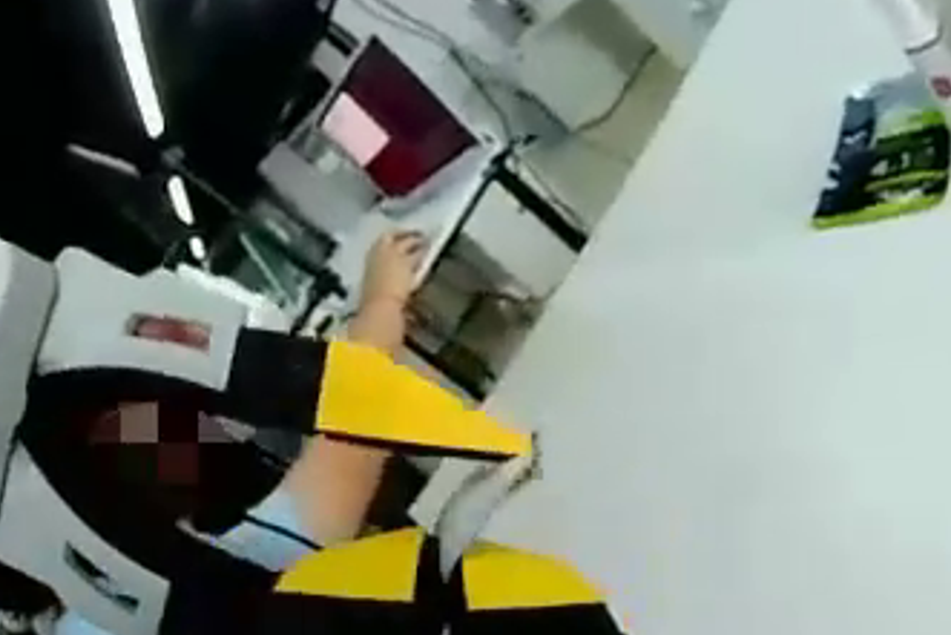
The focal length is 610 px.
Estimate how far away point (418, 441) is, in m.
0.123
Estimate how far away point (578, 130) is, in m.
3.993
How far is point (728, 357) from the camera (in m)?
0.369
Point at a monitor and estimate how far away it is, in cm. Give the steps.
Pixel: (389, 124)
Edge pixels: (344, 78), (437, 172)
Apparent size = √((437 − 344)² + (172 − 78)²) = 132 px
Actual size ≈ 21.2 cm
Distance = focal length × actual size ÷ apparent size = 610 × 21.2 ÷ 132 = 98.0 cm
